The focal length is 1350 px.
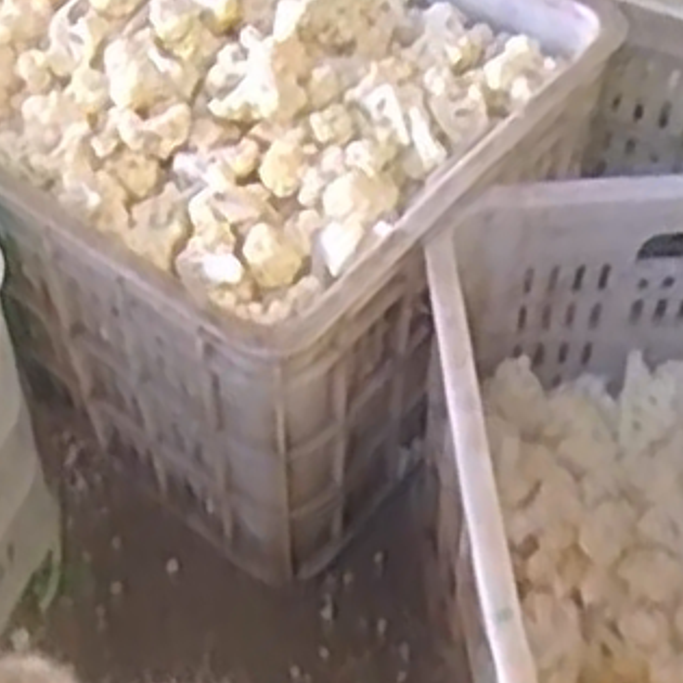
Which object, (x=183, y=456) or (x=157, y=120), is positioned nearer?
(x=157, y=120)

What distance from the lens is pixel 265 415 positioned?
73.8cm

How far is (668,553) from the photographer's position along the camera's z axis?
0.754 metres

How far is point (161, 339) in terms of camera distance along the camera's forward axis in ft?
2.478

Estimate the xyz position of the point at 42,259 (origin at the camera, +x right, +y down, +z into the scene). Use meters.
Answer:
(-0.172, -0.047, 0.764)

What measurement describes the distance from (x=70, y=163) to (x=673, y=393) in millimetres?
374

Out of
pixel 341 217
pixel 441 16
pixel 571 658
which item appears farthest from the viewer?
pixel 441 16

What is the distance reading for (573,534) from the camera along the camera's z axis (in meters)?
0.757

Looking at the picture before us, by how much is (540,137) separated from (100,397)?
0.335 m

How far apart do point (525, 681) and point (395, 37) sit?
1.451ft

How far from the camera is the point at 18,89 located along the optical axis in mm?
812

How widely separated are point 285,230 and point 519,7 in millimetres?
234

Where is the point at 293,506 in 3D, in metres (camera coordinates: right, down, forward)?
(-0.030, 0.100, 0.827)

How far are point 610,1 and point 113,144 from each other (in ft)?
1.032

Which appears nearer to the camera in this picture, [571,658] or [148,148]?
[571,658]

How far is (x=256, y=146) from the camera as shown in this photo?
78.9cm

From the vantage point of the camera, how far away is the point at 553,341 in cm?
84.1

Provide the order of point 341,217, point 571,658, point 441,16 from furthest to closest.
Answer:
1. point 441,16
2. point 341,217
3. point 571,658

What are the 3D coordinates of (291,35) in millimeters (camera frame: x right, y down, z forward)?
(-31, -189, 827)

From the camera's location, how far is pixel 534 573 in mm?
746

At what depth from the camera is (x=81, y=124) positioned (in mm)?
784

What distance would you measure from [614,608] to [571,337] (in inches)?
6.87

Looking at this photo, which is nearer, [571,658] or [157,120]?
[571,658]
